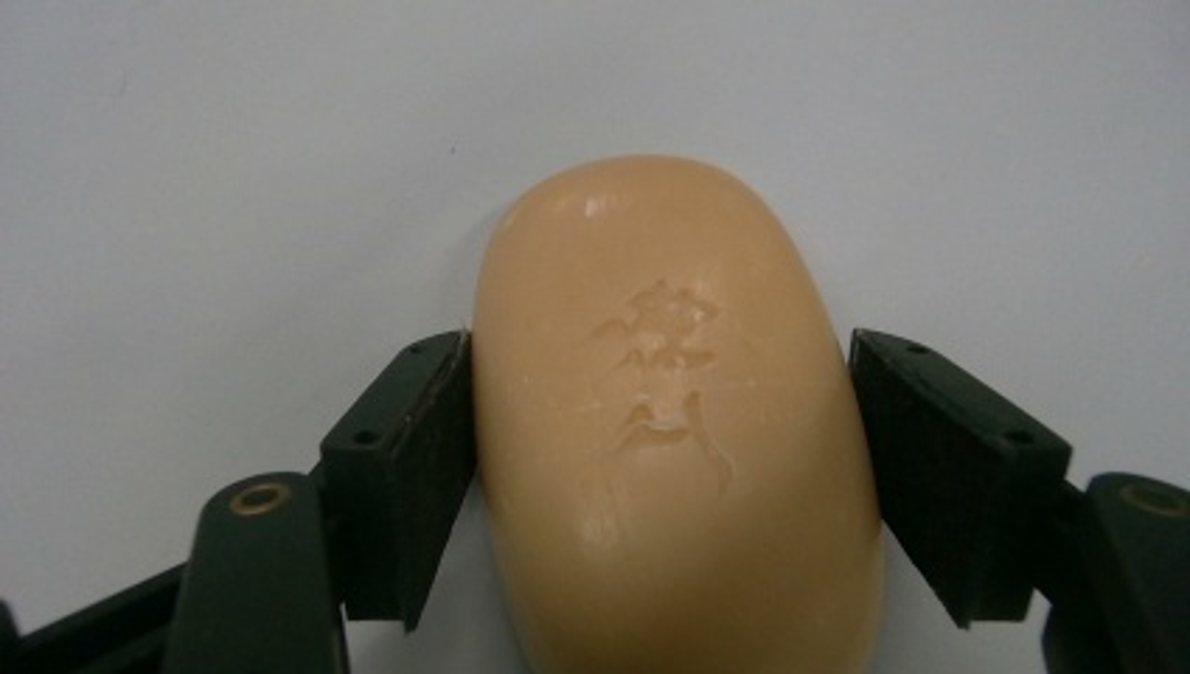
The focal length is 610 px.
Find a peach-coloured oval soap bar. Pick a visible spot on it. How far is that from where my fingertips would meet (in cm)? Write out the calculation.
Where the fingertips would meet: pixel (647, 377), depth ≈ 11.4 cm
Peach-coloured oval soap bar: pixel (674, 470), depth ≈ 7.0 cm
Forward = object depth - fingertip depth = 7.0 - 11.4 = -4.4 cm
Right of the fingertips ≈ 0.0 cm
Down from the fingertips ≈ 0.8 cm
Distance = sqrt(forward^2 + right^2 + down^2) = sqrt((-4.4)^2 + 0.0^2 + 0.8^2) = 4.5 cm
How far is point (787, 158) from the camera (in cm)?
12.9
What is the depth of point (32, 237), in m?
0.13
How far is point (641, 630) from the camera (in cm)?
6.7
